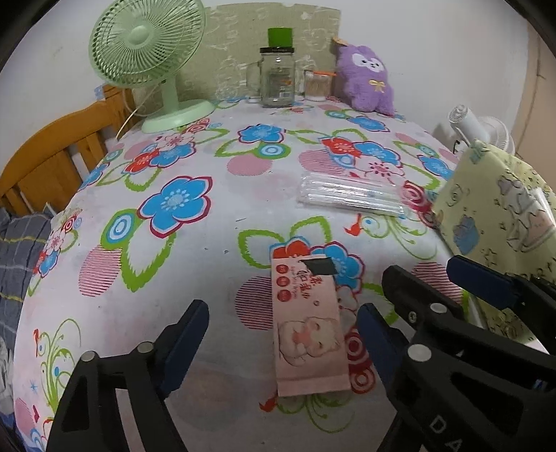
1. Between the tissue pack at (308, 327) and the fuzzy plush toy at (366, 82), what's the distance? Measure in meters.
0.529 meters
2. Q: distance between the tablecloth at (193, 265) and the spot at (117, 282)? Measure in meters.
0.072 meters
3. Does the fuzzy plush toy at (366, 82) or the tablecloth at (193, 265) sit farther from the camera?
the fuzzy plush toy
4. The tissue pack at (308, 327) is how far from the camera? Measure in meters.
0.114 meters
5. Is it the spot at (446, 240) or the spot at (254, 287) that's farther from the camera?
the spot at (446, 240)
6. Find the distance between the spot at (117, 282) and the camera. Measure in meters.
0.143 meters
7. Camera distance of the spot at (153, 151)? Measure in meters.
0.307 meters
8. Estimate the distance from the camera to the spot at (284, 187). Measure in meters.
0.221 meters
